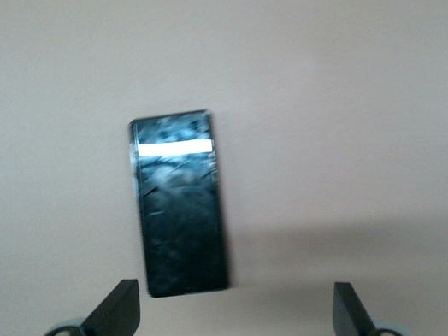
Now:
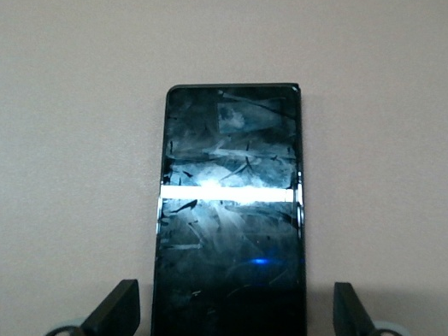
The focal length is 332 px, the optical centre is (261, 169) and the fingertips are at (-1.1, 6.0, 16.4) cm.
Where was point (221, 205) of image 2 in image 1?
[171, 188]
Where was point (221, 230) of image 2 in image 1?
[172, 202]
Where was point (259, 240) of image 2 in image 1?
[194, 205]
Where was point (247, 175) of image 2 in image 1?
[183, 169]
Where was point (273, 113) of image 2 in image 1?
[193, 130]
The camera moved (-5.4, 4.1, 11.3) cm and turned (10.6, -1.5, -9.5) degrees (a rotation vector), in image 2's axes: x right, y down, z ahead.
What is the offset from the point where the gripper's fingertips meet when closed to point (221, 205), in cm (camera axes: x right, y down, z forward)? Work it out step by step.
In image 1: (171, 188)
Lens distortion: small
With the camera's turn undone = (171, 188) rotated by (-10.6, 1.5, 9.5) degrees = (171, 235)
Parallax in x = 171 - 221 = -50 px
Pixels from centre = 171 - 261 = -90 px
Depth = (focal length * move right - pixels from centre * move ahead) / parallax = (332 * (-5.4) - (-90) * 11.3) / (-50) = (-1792.8 - (-1017)) / (-50) = -775.8 / (-50) = 15.5 cm
Right of the camera = (x - centre x) * depth / focal length = (221 - 261) * 15.5 / 332 = -1.9 cm
Down from the camera = (y - centre y) * depth / focal length = (205 - 169) * 15.5 / 332 = 1.7 cm
Offset = (right, down, depth) - fingertips = (-1.9, 1.7, 15.5) - (-1.1, 6.0, 16.4) = (-0.8, -4.3, -0.9) cm
Between the fingers? no
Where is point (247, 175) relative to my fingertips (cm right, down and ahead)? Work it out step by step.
In image 1: (183, 169)
Lens distortion: small
With the camera's turn undone = (183, 169) rotated by (-10.6, 1.5, 9.5) degrees = (187, 218)
Parallax in x = 187 - 247 = -60 px
Pixels from centre = 187 - 261 = -74 px
Depth = (focal length * move right - pixels from centre * move ahead) / parallax = (332 * (-5.4) - (-74) * 11.3) / (-60) = (-1792.8 - (-836.2)) / (-60) = -956.6 / (-60) = 15.9 cm
Right of the camera = (x - centre x) * depth / focal length = (247 - 261) * 15.9 / 332 = -0.7 cm
Down from the camera = (y - centre y) * depth / focal length = (175 - 169) * 15.9 / 332 = 0.3 cm
Offset = (right, down, depth) - fingertips = (-0.7, 0.3, 15.9) - (-1.1, 6.0, 16.4) = (0.4, -5.7, -0.5) cm
Between the fingers? no
